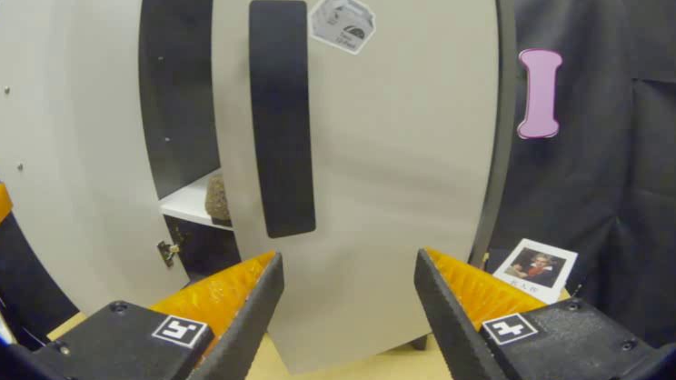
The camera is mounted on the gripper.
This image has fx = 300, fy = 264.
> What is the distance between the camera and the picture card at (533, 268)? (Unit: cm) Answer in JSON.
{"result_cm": 55.5}
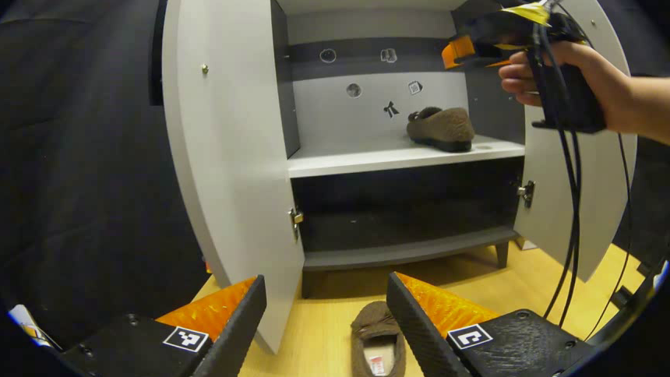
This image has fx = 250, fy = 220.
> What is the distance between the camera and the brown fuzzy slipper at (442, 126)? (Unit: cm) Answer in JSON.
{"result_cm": 41.5}
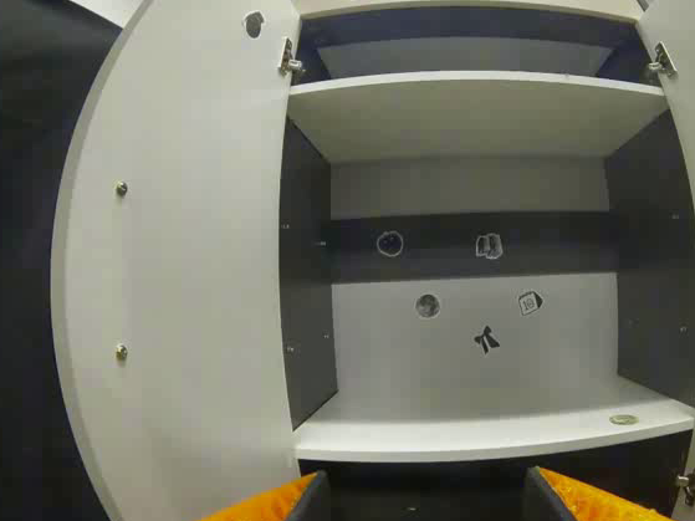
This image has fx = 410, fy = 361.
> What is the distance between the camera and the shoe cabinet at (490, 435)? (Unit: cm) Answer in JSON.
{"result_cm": 35.2}
